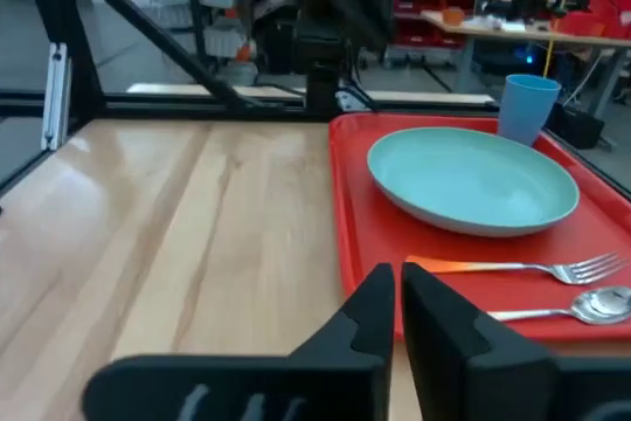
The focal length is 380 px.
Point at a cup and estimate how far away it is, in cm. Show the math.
Position in the image: (532, 91)
Edge pixels: (501, 100), (548, 115)
Size in the image = sqrt((548 - 501)^2 + (115 - 100)^2) = 49 px
Real size ≈ 7.0 cm
Depth = focal length * real size / size in the image = 380 * 7.0 / 49 = 54.3 cm
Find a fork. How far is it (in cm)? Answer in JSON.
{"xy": [583, 273], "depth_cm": 35.4}
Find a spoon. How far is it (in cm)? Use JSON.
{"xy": [604, 305], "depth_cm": 30.5}
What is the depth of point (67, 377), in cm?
23.8
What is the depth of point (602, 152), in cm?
270.6
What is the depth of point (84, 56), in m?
0.542
